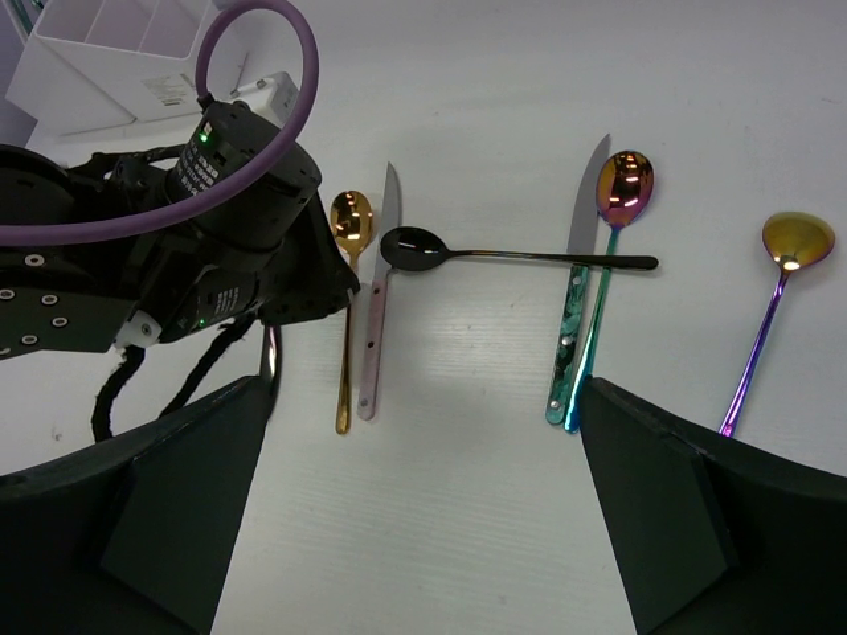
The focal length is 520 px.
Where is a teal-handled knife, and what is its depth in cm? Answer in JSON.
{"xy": [586, 218], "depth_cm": 39.0}
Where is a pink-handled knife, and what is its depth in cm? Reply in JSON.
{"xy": [389, 218], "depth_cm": 45.1}
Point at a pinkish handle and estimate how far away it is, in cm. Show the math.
Pixel: (365, 409)
Edges: (365, 420), (379, 281)
Size in the image = √((379 - 365)² + (420 - 281)²) = 140 px
Real size ≈ 11.2 cm
Distance from the camera = focal length · real size / size in the image = 520 · 11.2 / 140 = 41.6 cm
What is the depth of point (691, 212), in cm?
36.6
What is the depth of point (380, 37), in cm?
54.8
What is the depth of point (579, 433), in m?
0.337
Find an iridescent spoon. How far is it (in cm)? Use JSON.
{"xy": [798, 238], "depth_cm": 32.1}
